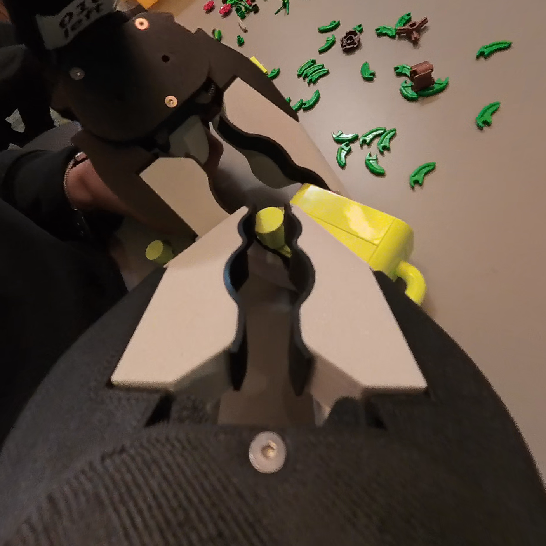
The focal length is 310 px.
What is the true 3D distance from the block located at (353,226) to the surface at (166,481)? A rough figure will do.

Just about 12 centimeters.

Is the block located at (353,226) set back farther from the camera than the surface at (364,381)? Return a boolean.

True

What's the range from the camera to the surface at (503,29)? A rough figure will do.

It's 19 centimeters away.

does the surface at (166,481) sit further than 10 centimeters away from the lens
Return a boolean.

False

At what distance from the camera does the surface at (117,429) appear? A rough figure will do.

6 centimeters, roughly.

